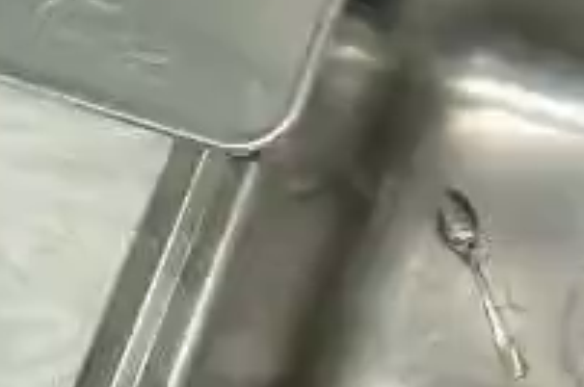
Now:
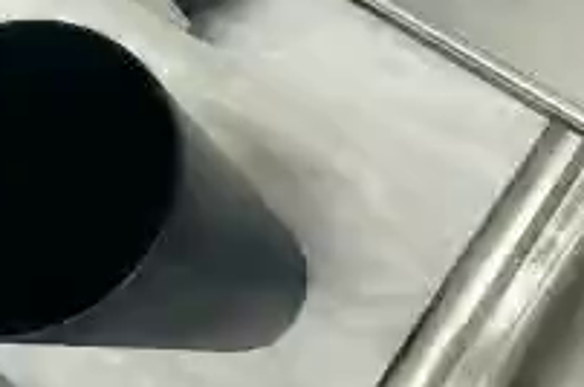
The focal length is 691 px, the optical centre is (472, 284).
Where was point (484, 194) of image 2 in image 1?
[124, 227]
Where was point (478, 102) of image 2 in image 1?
[102, 137]
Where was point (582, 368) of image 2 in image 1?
[371, 360]
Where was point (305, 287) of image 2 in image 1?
out of view
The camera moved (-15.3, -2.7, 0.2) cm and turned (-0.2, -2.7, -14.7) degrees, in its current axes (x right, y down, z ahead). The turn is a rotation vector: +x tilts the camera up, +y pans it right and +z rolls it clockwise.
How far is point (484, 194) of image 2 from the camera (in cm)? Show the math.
Match in image 1: (124, 227)
Lens distortion: small
Corrected for the turn = (124, 227) rotated by (0.2, 2.7, 14.7) degrees = (189, 145)
Disparity in x = 189 − 484 = -295 px
Pixels from centre = 189 − 472 = -283 px
Depth = (focal length × move right − pixels from centre × move ahead) / disparity = (691 × (-15.3) − (-283) × 0.2) / (-295) = (-10572.3 − (-56.6)) / (-295) = -10515.7 / (-295) = 35.6 cm
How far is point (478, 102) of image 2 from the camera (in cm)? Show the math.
Match in image 1: (102, 137)
Lens distortion: small
Corrected for the turn = (102, 137) rotated by (0.2, 2.7, 14.7) degrees = (190, 55)
Disparity in x = 190 − 478 = -288 px
Pixels from centre = 190 − 472 = -282 px
Depth = (focal length × move right − pixels from centre × move ahead) / disparity = (691 × (-15.3) − (-282) × 0.2) / (-288) = (-10572.3 − (-56.4)) / (-288) = -10515.9 / (-288) = 36.5 cm
